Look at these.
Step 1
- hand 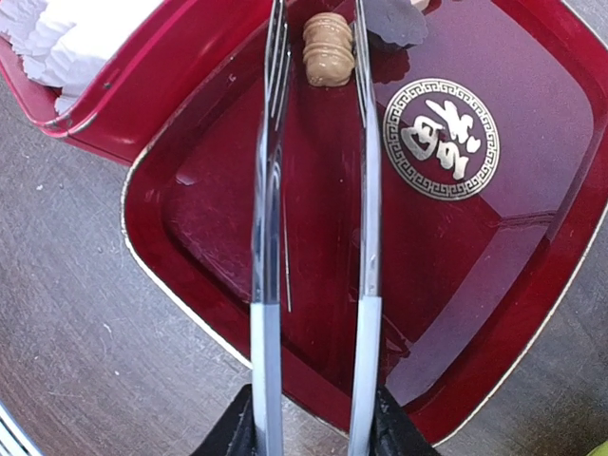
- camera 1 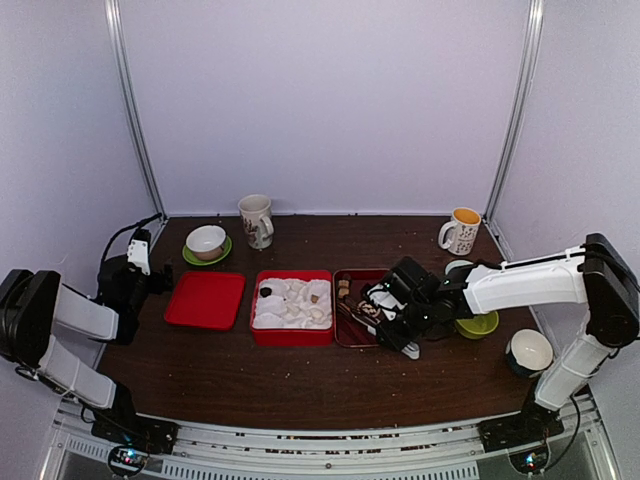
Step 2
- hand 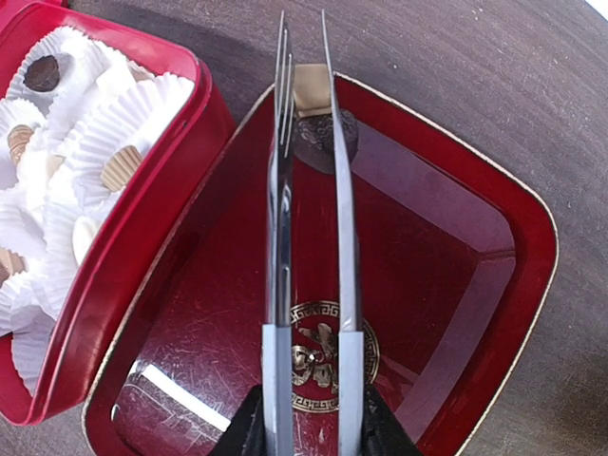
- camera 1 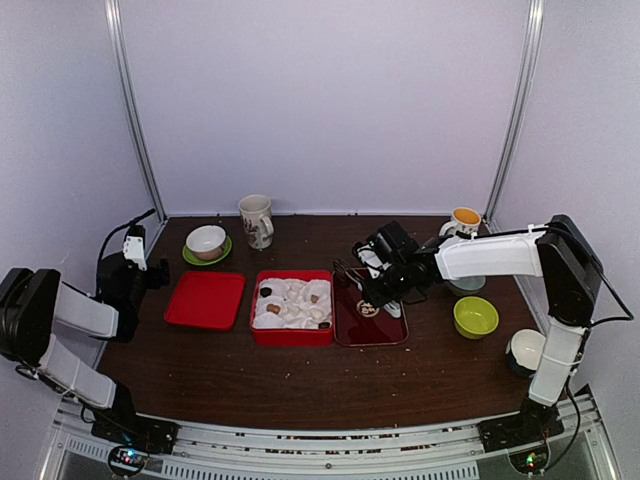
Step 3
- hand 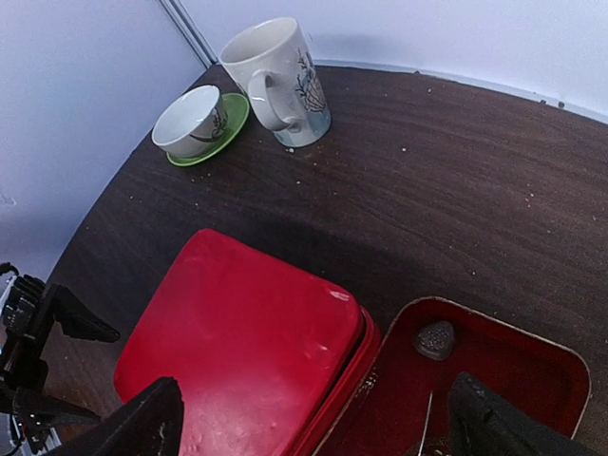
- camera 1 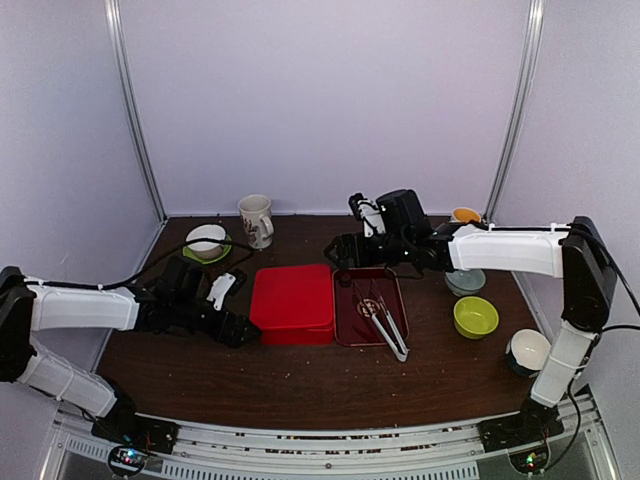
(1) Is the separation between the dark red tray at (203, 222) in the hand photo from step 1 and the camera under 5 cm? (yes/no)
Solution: no
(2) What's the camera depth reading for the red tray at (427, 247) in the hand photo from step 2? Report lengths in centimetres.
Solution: 15.0
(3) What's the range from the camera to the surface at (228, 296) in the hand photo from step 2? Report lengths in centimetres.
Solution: 14.7
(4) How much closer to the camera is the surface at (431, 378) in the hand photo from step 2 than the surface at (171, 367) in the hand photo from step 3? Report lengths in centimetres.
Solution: 8.0
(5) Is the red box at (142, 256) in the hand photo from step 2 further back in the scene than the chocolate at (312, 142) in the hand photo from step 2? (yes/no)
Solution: no
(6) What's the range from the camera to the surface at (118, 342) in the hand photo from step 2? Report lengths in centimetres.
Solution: 12.6
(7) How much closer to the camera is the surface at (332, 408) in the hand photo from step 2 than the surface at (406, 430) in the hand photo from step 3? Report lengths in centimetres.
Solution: 6.5
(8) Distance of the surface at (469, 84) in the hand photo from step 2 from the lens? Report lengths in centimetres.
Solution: 16.6
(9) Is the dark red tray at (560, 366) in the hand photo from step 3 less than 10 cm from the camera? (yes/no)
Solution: no
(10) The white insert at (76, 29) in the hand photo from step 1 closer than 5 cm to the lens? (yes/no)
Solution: no
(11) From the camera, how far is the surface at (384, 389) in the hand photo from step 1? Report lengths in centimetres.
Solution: 8.5
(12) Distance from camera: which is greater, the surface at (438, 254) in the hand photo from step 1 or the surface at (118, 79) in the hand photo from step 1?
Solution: surface at (438, 254) in the hand photo from step 1
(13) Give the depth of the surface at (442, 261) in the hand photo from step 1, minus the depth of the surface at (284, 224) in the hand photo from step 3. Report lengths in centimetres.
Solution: -21.4
